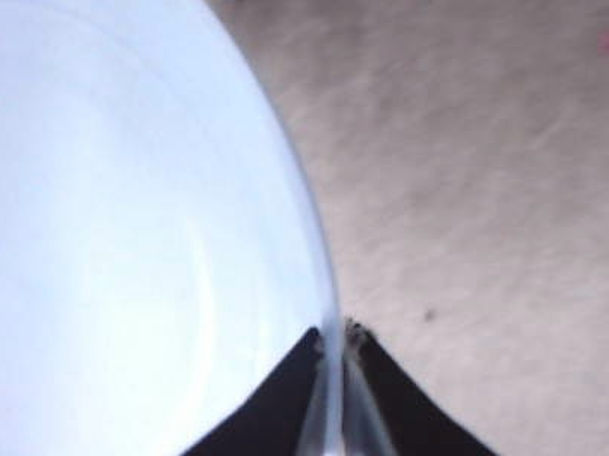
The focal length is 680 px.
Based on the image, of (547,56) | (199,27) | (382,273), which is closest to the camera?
(199,27)

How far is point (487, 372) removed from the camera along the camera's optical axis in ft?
0.954

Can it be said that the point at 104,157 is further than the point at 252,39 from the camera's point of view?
No

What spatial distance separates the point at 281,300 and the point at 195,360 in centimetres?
3.0

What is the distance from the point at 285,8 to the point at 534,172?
130mm

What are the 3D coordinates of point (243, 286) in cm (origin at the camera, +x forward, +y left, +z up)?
(17.4, 1.5, -1.5)

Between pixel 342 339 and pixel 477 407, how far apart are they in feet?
0.640

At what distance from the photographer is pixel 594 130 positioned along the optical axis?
252 millimetres

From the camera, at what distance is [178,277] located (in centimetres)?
18.0

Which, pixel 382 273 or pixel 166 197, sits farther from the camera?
pixel 382 273

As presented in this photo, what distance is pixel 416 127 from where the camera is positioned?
0.283 metres

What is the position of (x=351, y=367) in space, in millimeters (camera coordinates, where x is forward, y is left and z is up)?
(111, -8, -23)

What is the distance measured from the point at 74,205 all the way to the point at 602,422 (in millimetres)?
219

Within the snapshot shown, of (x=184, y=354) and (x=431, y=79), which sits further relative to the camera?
(x=431, y=79)

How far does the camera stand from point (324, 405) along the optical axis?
115 mm

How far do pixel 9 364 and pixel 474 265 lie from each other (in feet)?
0.584

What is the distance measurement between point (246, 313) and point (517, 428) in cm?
16.9

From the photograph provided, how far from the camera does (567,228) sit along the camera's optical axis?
0.866 ft

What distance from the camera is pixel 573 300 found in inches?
10.56

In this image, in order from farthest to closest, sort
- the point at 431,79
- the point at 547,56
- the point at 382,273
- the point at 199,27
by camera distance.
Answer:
1. the point at 382,273
2. the point at 431,79
3. the point at 547,56
4. the point at 199,27

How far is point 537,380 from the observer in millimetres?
282

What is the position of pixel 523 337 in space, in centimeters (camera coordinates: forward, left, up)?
(28.1, -9.2, -4.6)

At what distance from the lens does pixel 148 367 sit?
18.6 cm
